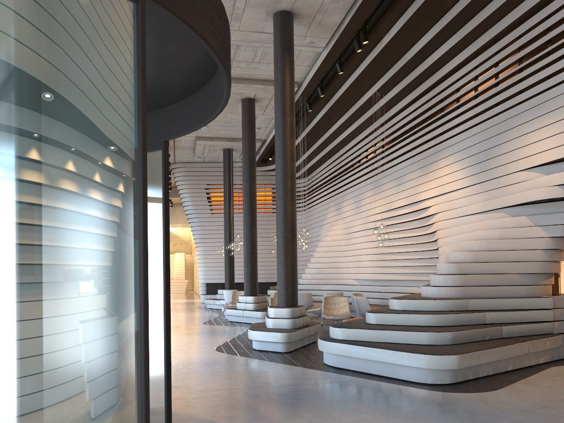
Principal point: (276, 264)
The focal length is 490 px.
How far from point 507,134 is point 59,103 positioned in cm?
791

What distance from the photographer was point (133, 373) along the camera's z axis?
1828 mm

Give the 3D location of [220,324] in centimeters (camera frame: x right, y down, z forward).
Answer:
(-145, 158, 1262)

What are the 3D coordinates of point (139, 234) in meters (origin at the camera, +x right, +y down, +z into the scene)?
(-0.52, -0.11, 1.86)

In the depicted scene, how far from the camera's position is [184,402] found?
16.5 ft

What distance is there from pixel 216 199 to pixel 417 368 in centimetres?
1799

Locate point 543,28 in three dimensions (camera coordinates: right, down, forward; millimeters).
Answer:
(3960, -3480, 7188)

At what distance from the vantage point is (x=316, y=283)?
16.1 m

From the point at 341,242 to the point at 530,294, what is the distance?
28.4ft

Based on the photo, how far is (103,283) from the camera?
5.69 feet

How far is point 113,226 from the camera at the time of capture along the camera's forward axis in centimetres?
177

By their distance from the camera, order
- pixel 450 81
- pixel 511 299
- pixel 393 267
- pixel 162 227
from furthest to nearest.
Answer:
pixel 393 267 > pixel 450 81 > pixel 511 299 > pixel 162 227

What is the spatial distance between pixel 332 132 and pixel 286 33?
6395 millimetres

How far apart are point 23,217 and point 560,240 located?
7668mm

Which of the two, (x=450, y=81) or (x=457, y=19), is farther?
(x=450, y=81)

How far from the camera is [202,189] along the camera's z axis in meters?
21.2

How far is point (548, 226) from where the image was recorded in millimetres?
7294

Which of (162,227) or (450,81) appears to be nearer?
(162,227)

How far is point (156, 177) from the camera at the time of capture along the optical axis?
13.6 feet

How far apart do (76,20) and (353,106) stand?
475 inches

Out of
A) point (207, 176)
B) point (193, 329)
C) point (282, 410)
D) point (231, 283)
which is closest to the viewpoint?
point (282, 410)

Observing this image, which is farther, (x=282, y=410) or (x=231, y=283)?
(x=231, y=283)

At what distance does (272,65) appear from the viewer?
37.0ft
